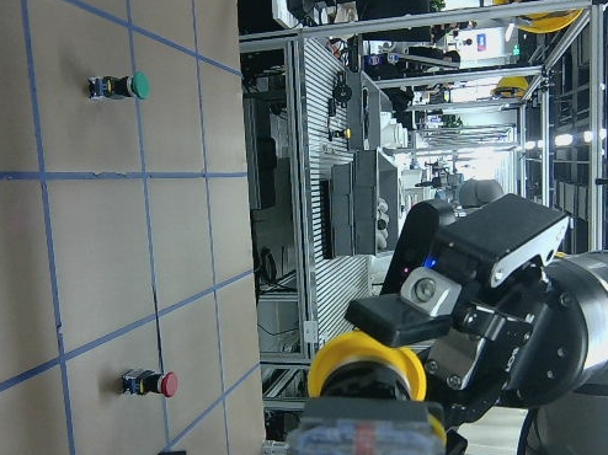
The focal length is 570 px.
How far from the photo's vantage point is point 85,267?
0.812 m

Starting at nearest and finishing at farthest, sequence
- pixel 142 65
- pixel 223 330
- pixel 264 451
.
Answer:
pixel 142 65 < pixel 223 330 < pixel 264 451

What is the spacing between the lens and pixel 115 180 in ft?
2.917

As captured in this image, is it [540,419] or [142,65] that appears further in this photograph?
[142,65]

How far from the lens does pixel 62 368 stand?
75.8cm

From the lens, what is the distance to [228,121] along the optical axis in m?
1.324

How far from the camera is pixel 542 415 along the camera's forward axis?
39.5 cm

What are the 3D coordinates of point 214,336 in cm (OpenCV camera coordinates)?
(-19.1, 23.3, 121.5)

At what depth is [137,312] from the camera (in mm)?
936

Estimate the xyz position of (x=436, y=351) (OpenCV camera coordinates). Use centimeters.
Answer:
(5.9, 5.6, 25.3)

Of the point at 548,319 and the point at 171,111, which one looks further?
the point at 171,111

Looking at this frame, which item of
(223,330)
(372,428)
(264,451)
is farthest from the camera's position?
(264,451)

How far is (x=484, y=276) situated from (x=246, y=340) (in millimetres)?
1229

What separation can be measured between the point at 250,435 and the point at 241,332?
26.6 cm

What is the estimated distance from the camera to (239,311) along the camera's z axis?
53.05 inches

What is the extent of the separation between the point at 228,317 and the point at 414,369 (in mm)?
1115

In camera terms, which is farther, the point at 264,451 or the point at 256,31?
the point at 256,31

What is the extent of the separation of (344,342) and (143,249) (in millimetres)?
803

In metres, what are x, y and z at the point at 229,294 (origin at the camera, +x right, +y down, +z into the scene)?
(-0.169, 0.153, 1.294)

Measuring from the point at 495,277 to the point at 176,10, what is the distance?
1030 millimetres

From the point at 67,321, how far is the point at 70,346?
35mm

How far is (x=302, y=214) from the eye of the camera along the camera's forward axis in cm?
200.5

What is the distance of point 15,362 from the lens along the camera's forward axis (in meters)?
0.681
